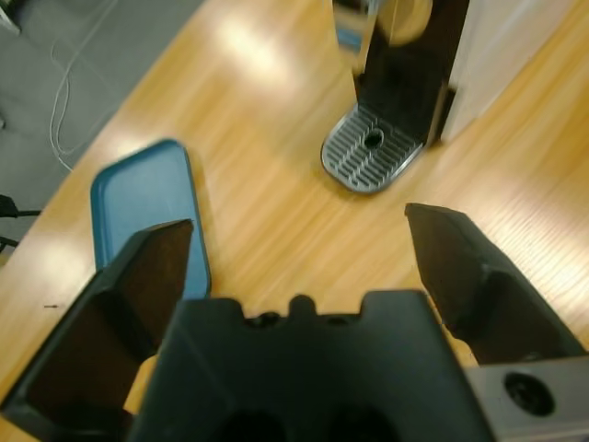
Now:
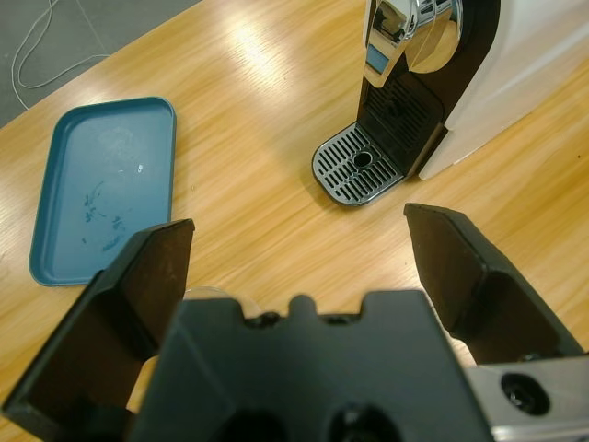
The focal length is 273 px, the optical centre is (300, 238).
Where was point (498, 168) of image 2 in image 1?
[533, 105]
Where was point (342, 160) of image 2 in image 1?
[352, 146]
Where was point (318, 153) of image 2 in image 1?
[325, 146]
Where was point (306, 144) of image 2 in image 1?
[314, 138]
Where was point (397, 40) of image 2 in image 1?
[365, 12]
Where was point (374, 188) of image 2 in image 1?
[393, 166]
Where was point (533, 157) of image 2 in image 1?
[571, 80]
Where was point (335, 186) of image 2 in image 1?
[350, 176]
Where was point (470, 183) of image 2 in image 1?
[503, 130]
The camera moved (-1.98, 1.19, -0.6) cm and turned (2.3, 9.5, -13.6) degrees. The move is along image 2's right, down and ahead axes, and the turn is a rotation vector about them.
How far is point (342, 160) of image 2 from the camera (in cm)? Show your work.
Match in image 1: (352, 146)
Lens distortion: small
Corrected for the turn = (352, 146) rotated by (-2.3, -9.5, 13.6) degrees = (324, 169)
Shift in x = 324 - 342 = -18 px
Pixels from centre = 324 - 300 = 24 px
Depth = (focal length * move right - pixels from centre * move ahead) / shift = (273 * (-1.98) - 24 * (-0.6)) / (-18) = (-540.54 - (-14.4)) / (-18) = -526.14 / (-18) = 29.2 cm
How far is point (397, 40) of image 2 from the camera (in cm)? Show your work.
Match in image 1: (365, 12)
Lens distortion: small
Corrected for the turn = (365, 12) rotated by (-2.3, -9.5, 13.6) degrees = (364, 53)
Shift in x = 364 - 397 = -33 px
Pixels from centre = 364 - 300 = 64 px
Depth = (focal length * move right - pixels from centre * move ahead) / shift = (273 * (-1.98) - 64 * (-0.6)) / (-33) = (-540.54 - (-38.4)) / (-33) = -502.14 / (-33) = 15.2 cm
